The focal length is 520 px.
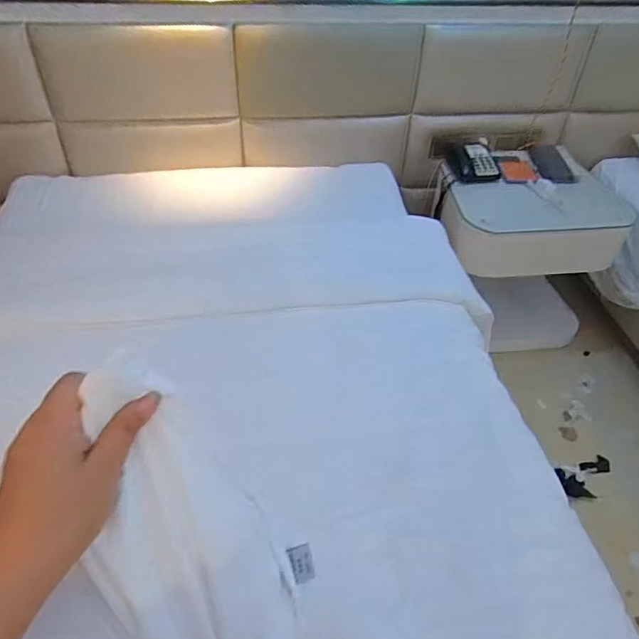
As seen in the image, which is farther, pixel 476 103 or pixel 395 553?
pixel 476 103

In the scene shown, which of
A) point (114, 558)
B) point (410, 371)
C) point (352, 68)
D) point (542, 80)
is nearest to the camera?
point (114, 558)

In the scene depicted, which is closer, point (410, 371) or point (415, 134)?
point (410, 371)

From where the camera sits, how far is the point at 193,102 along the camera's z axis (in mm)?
1637

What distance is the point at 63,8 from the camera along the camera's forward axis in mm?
1428

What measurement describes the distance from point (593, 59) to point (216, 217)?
124.5cm

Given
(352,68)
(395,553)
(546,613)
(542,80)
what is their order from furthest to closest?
(352,68), (542,80), (395,553), (546,613)

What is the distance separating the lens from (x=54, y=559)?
30.4 cm

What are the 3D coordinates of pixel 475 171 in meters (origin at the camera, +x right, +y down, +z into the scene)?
(0.470, -0.445, 1.574)

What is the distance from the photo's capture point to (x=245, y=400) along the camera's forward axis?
3.530ft

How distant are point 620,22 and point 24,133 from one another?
5.863ft

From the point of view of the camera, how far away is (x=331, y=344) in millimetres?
1205

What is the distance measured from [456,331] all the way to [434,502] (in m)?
0.435

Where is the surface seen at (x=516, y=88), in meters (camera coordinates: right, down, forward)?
(0.568, -0.664, 1.503)

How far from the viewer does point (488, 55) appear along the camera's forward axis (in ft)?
4.887

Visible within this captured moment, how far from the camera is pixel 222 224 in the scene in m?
1.752

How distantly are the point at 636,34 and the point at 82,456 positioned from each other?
180.3 centimetres

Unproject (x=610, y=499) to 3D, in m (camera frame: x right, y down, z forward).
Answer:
(0.798, 0.492, 1.431)

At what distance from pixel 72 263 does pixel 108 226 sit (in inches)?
6.65

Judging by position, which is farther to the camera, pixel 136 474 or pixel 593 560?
pixel 593 560

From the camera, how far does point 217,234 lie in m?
1.740

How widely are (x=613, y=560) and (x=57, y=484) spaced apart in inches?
59.43

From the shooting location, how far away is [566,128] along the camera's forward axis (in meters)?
1.677
